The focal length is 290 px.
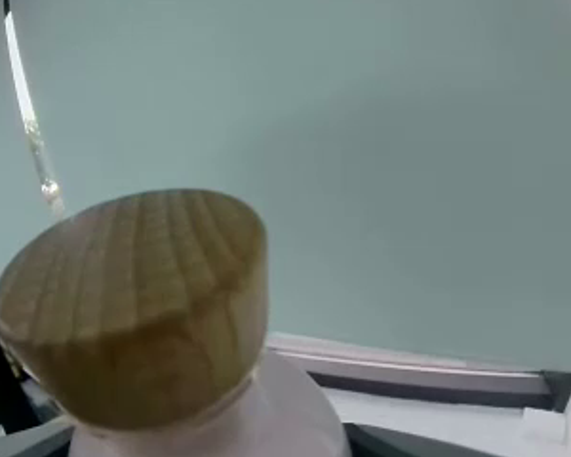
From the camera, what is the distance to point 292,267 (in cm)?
64.1

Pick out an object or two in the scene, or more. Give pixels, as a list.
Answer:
- wooden lid (141, 303)

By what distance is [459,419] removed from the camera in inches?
23.42

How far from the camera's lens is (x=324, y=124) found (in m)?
0.553

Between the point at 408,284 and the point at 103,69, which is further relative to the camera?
the point at 103,69

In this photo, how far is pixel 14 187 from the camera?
1163 mm

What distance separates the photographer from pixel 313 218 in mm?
601

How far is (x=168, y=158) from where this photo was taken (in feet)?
2.375

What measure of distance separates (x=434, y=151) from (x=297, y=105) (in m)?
0.258

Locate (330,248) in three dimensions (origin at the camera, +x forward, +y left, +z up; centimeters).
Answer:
(59.7, -9.1, -3.9)

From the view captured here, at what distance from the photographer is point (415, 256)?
0.528 meters

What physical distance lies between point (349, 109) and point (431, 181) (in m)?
0.187

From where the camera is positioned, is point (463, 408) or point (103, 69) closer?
point (463, 408)

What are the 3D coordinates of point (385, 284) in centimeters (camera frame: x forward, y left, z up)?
(56.2, -19.7, -10.4)

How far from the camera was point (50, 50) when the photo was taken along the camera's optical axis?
2.736 feet

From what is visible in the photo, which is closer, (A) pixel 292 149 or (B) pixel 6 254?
(A) pixel 292 149

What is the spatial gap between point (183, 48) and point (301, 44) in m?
0.295

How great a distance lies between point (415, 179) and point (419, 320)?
26.1 centimetres
